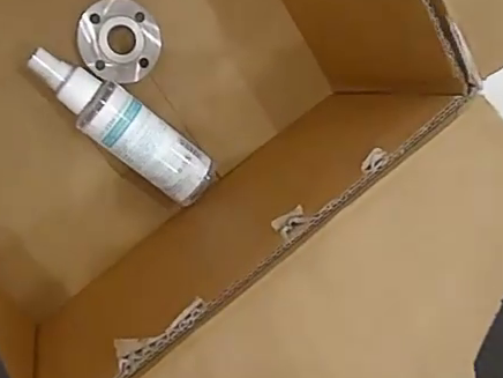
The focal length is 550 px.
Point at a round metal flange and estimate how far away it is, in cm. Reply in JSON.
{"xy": [118, 39], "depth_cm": 36.0}
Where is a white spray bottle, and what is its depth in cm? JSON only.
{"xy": [127, 132], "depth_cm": 34.4}
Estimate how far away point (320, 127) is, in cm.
38.1
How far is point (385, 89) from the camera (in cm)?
35.4
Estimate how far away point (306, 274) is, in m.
0.27
